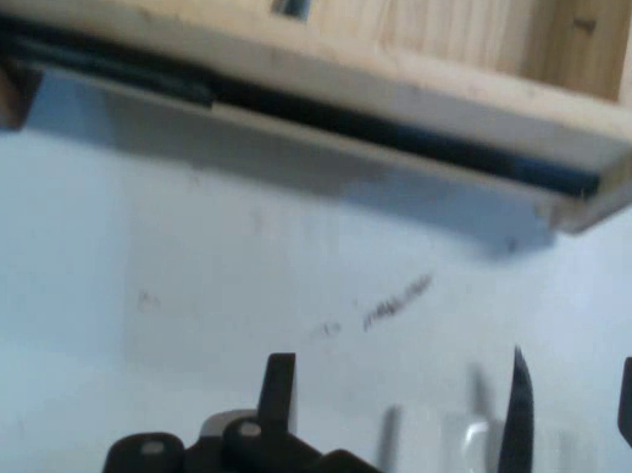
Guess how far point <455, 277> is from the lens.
~38.5 centimeters.
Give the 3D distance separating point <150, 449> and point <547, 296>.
~30.4 centimeters.
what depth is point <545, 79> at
~40.8 centimeters.
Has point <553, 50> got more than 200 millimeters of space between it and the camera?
Yes.
